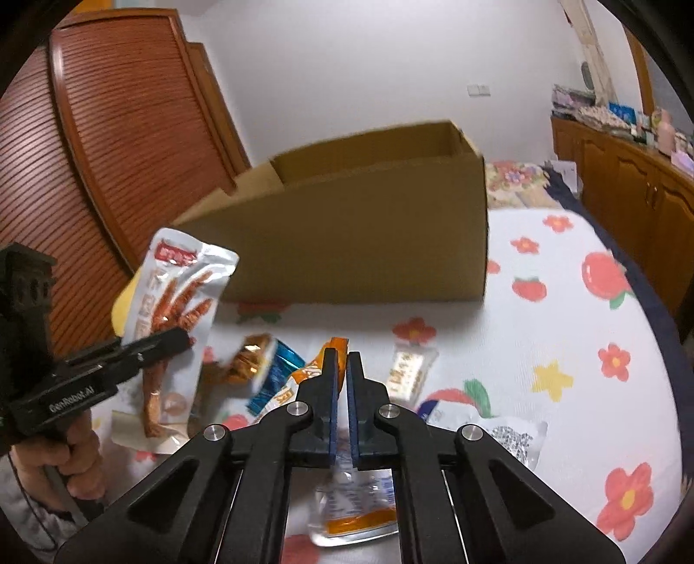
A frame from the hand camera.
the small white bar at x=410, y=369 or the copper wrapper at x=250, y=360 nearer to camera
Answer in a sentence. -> Comparing the small white bar at x=410, y=369 with the copper wrapper at x=250, y=360, the nearer to the camera is the small white bar.
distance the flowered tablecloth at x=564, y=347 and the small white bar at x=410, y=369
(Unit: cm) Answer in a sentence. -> Measured in 3D, the distance from the flowered tablecloth at x=564, y=347 to the small white bar at x=410, y=369 is 12.0 cm.
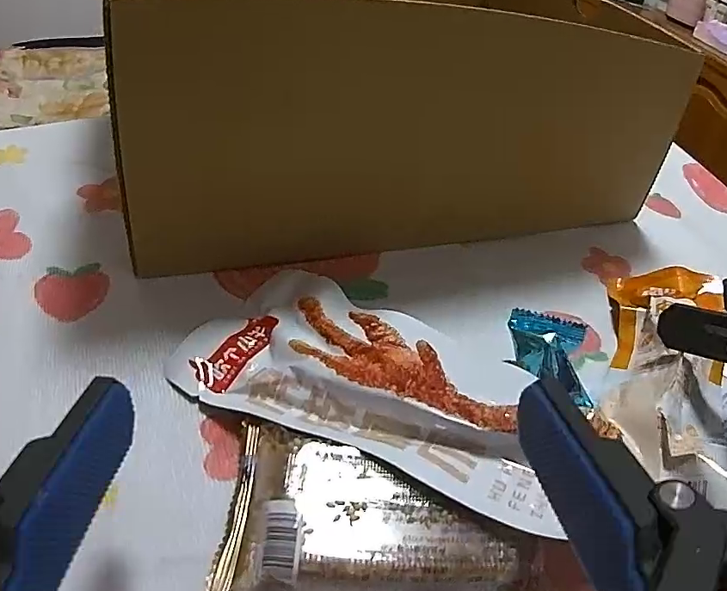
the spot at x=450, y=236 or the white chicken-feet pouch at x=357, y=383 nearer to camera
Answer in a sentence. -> Comparing the spot at x=450, y=236 with the white chicken-feet pouch at x=357, y=383, the nearer to the camera is the white chicken-feet pouch at x=357, y=383.
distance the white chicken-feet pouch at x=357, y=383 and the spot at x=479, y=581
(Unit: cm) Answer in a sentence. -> Measured in 3D, the distance from the white chicken-feet pouch at x=357, y=383 to the spot at x=479, y=581 is 7.3 cm.
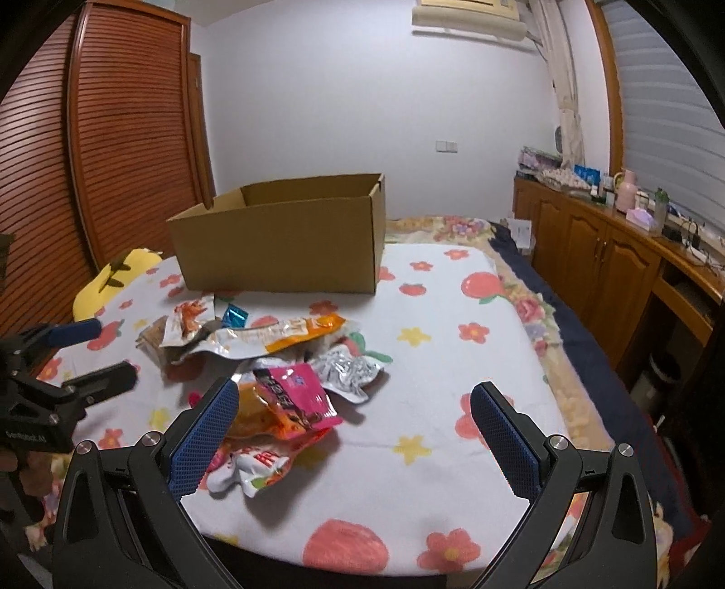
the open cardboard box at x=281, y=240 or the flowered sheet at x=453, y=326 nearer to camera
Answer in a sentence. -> Comparing the open cardboard box at x=281, y=240 with the flowered sheet at x=453, y=326, the nearer to the camera is the flowered sheet.
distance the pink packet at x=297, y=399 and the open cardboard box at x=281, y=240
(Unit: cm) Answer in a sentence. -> Measured in 3D, the distance from the pink packet at x=297, y=399 to the open cardboard box at x=281, y=240 is 20.1 cm.
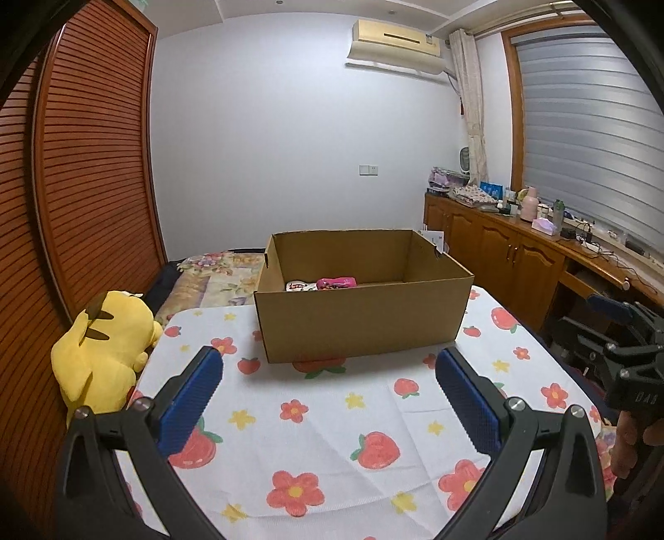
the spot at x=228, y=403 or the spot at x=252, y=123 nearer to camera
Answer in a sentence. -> Comparing the spot at x=228, y=403 with the spot at x=252, y=123, the nearer to the camera is the spot at x=228, y=403.
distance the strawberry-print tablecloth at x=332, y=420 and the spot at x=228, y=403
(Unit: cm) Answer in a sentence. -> Measured in 3D, the distance from the strawberry-print tablecloth at x=332, y=420 to the spot at x=228, y=403 is 13.2 cm.
